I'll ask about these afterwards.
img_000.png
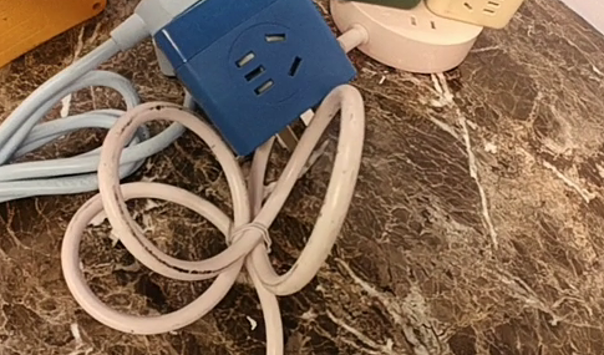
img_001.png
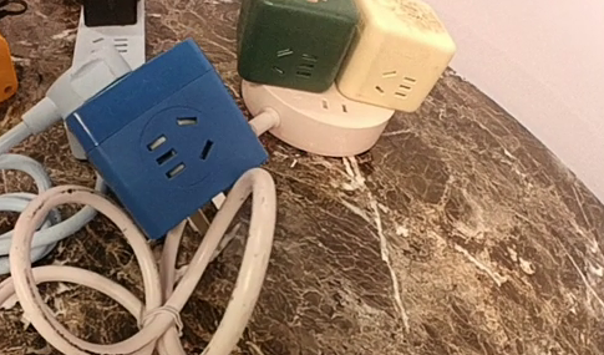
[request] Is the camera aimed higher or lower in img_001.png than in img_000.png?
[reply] higher
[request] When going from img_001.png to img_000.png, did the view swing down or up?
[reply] down
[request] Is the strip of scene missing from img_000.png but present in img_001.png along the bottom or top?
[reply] top
